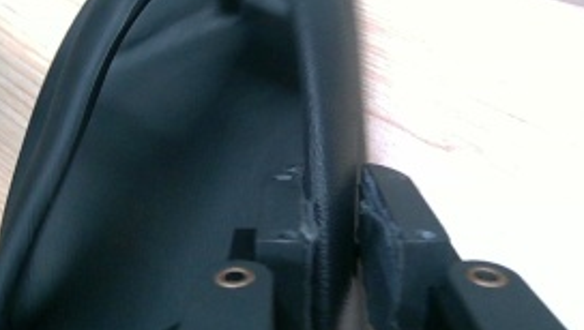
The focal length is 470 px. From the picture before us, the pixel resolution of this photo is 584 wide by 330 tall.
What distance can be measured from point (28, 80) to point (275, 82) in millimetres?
109

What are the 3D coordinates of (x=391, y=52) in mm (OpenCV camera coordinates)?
(35, -40, 166)

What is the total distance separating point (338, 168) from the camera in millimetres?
97

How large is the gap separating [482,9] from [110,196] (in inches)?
5.87

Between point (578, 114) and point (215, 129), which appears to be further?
point (215, 129)

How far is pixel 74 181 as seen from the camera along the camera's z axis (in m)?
0.173

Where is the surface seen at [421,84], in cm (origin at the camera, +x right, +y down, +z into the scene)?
(4.4, -2.7, 15.7)

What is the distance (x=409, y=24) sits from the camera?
17.0 centimetres

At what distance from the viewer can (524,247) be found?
0.127 metres

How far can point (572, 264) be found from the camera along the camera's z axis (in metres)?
0.122

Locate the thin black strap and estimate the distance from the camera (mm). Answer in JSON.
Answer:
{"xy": [329, 138], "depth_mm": 102}

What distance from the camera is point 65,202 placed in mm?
170

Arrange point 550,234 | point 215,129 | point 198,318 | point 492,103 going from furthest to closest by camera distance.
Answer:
point 215,129 → point 492,103 → point 550,234 → point 198,318

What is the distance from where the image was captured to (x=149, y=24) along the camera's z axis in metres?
0.191

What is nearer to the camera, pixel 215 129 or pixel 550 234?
pixel 550 234

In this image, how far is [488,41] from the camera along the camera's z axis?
0.159 m

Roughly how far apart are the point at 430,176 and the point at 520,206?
26mm
